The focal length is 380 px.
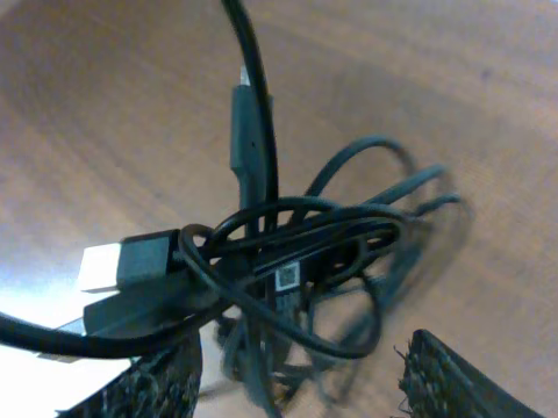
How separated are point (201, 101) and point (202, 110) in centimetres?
1.4

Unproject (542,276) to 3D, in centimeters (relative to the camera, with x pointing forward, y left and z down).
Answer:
(25.9, -19.2, 5.0)

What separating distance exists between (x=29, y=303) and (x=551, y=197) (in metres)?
0.498

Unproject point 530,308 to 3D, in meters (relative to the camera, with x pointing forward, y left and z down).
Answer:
(0.254, -0.180, 0.071)

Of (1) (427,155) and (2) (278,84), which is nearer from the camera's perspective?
(1) (427,155)

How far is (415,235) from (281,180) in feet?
0.441

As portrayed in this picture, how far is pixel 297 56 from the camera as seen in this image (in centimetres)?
42.3

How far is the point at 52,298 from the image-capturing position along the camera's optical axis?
39.8 cm

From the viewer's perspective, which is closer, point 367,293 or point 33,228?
point 367,293

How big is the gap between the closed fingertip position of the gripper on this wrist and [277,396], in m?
0.222

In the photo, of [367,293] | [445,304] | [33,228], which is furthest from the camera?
[33,228]

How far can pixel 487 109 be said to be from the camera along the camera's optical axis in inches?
12.72

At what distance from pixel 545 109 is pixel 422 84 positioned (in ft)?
0.358

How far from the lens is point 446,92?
34.3 cm

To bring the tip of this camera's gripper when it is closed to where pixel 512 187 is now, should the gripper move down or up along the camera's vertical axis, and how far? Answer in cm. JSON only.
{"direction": "up", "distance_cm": 5.2}

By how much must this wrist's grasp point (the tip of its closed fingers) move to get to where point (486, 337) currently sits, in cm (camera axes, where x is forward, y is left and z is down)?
(16.2, -14.1, 5.7)

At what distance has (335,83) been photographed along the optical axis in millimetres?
390

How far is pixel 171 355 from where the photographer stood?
3.01 inches

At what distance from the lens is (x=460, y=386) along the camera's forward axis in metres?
0.062

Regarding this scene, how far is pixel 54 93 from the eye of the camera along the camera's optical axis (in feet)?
1.772

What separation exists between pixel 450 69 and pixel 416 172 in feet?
0.386

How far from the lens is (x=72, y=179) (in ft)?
1.507

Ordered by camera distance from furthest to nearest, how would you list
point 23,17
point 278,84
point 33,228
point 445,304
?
point 23,17 → point 33,228 → point 278,84 → point 445,304

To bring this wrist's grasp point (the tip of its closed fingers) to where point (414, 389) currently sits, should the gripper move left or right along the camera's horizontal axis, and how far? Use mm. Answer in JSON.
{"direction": "right", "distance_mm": 24}

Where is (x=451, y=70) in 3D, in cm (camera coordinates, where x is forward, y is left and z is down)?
(35.1, -16.7, -13.4)

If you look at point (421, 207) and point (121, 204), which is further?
point (121, 204)

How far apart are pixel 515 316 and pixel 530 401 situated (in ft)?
0.179
